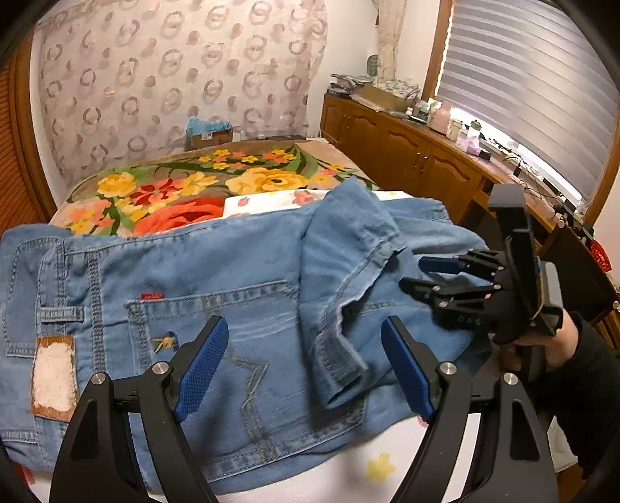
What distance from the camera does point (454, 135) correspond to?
1089 millimetres

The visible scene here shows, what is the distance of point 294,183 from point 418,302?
779mm

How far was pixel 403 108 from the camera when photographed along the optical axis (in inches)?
49.95

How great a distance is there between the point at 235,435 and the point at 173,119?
180.3cm

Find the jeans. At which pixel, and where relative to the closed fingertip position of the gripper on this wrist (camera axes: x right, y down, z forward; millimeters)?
[240, 279], offset (-48, -20, 51)

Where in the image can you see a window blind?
(535, 89)

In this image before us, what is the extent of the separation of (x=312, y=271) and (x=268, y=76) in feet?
5.865

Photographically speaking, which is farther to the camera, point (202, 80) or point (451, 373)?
point (202, 80)

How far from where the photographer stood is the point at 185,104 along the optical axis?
4.074 ft

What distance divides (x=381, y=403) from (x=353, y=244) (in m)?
0.123

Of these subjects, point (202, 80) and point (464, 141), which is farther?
point (202, 80)

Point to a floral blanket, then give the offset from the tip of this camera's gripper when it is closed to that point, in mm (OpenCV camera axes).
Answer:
(186, 186), offset (-440, -311, 666)

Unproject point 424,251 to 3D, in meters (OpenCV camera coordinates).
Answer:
(0.142, -0.010, 0.254)

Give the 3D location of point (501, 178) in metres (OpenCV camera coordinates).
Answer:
(0.969, -0.399, 0.820)

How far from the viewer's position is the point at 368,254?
0.180 metres

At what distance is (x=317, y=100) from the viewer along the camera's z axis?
163.5 cm

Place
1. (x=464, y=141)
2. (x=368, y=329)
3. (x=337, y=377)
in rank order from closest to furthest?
(x=337, y=377) → (x=368, y=329) → (x=464, y=141)

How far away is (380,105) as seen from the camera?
4.292 feet

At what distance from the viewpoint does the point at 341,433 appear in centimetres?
11.9

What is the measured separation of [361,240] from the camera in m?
0.188
